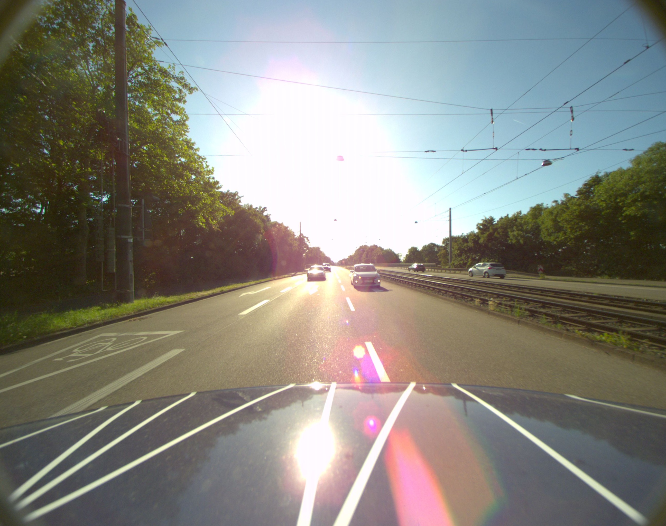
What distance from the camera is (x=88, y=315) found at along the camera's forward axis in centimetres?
770

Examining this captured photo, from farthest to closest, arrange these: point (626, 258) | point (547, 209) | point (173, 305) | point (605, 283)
1. point (547, 209)
2. point (626, 258)
3. point (605, 283)
4. point (173, 305)

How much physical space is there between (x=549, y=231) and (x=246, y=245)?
33.4 metres

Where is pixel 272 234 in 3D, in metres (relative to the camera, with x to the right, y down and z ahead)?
(-10.18, -5.06, 38.36)

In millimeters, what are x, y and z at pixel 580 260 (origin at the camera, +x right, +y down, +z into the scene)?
(24048, -524, 22843)

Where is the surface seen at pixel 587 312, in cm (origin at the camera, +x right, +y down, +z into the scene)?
(740, 137, 684)

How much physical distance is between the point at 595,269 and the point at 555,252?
20.4 feet

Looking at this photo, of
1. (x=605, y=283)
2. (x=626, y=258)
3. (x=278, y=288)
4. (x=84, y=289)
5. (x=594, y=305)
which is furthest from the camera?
(x=626, y=258)

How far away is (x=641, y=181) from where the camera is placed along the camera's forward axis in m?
18.1

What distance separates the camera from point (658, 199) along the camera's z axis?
1768cm

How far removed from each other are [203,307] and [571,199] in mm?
40188

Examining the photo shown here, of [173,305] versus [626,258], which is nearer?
[173,305]

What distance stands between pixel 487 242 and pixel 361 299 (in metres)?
32.3

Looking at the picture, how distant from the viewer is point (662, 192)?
17918 millimetres

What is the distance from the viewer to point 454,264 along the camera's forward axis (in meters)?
43.3

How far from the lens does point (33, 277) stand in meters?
11.0

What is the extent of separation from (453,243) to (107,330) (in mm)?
51793

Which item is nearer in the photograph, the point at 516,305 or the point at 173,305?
the point at 516,305

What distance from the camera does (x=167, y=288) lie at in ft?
54.2

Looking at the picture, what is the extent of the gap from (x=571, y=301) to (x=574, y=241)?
1879cm

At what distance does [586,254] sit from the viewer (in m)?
22.4

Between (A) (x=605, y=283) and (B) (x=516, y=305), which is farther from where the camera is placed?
(A) (x=605, y=283)

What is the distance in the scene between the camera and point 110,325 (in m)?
6.71
